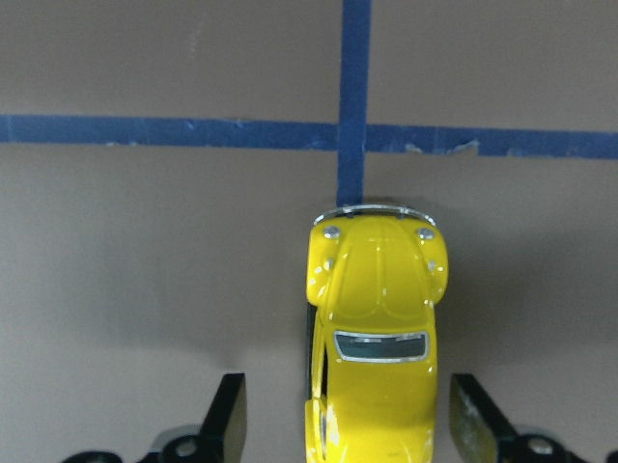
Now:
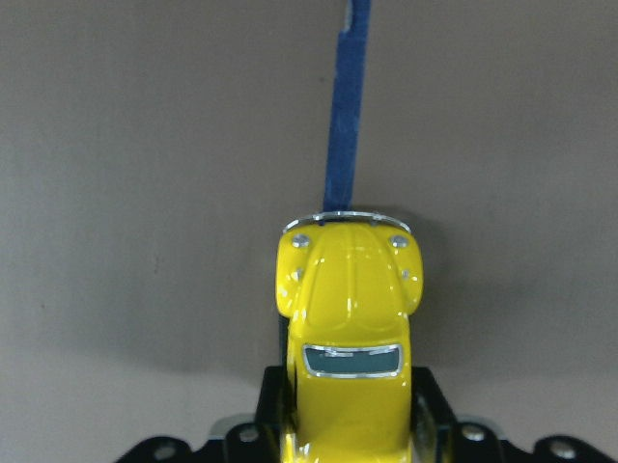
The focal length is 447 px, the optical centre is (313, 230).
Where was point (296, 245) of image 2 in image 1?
moved
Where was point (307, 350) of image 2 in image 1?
moved
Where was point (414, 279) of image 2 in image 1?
moved
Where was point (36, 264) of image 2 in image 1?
out of view
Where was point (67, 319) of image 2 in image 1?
out of view
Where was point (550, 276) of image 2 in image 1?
out of view
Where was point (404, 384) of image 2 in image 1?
moved
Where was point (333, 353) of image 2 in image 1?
moved
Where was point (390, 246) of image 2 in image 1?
moved
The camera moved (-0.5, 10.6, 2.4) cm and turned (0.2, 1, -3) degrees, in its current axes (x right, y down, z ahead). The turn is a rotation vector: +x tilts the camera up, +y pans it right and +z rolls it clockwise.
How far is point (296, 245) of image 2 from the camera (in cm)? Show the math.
Match in image 1: it moved, so can't triangulate
Estimated depth ~ 14.4 cm
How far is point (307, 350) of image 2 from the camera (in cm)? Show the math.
Match in image 1: it moved, so can't triangulate
Estimated depth ~ 13.3 cm
